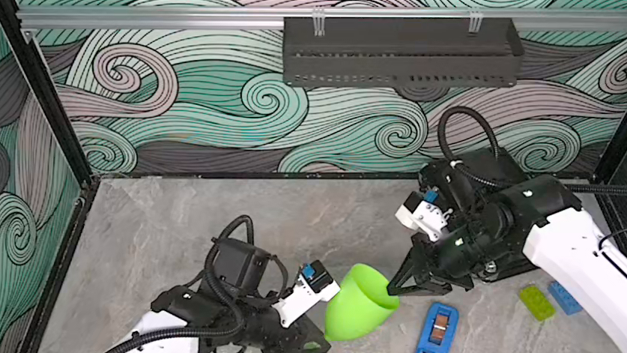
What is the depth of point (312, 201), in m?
1.202
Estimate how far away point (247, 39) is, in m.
1.027
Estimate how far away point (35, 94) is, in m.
1.075
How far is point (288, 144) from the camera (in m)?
1.217
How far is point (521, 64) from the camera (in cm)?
90.4
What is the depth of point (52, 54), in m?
1.049
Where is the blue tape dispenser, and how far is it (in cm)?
(437, 334), 93.9 cm
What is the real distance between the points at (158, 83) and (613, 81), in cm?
91.9
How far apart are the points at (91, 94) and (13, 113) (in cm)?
16.1
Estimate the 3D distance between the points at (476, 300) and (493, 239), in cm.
45.6
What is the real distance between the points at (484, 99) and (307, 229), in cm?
45.9
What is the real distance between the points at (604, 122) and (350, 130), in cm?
54.9
